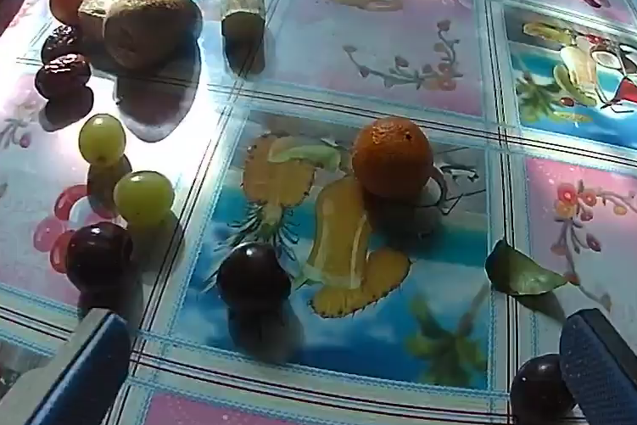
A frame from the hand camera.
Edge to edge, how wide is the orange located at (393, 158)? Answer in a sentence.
It's about 0.035 metres across.

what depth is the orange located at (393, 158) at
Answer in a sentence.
I'd say 0.222 metres.

